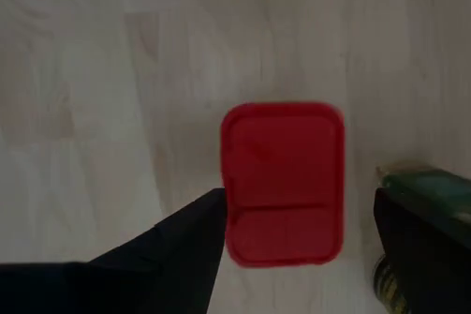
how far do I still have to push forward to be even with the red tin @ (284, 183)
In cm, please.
About 0.7 centimetres.
